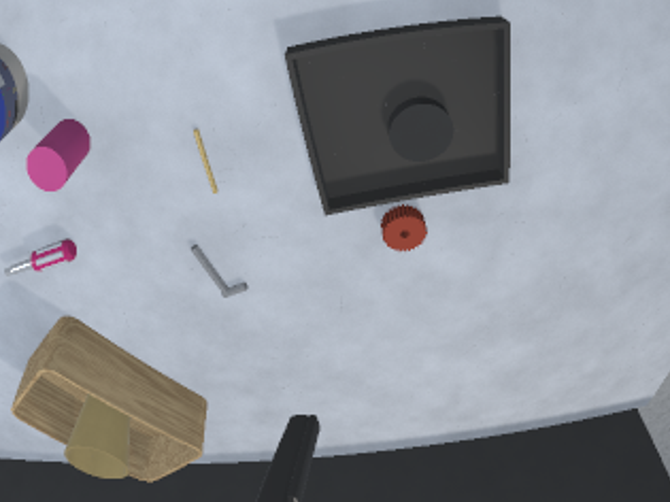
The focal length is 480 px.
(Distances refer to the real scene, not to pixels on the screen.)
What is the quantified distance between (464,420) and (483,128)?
393 mm

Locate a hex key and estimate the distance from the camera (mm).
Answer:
(215, 275), 385 mm

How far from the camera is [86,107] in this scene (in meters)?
0.296

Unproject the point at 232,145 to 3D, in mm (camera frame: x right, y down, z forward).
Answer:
(-72, -71, 320)

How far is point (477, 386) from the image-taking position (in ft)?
1.666

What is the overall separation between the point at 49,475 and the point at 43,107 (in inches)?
24.79

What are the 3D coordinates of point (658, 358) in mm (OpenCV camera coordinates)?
(412, 138, 500)

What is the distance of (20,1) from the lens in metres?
0.244

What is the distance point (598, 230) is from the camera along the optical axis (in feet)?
1.206

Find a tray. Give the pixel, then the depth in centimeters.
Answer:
[388,79], 28.8 centimeters

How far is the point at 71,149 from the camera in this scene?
0.286m

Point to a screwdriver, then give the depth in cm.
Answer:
(45, 258), 35.2 cm

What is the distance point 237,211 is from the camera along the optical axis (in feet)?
1.161

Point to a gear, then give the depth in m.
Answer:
(403, 228), 0.348 m

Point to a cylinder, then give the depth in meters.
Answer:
(58, 156), 0.274 meters

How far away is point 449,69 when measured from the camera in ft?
0.926

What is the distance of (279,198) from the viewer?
0.348 meters
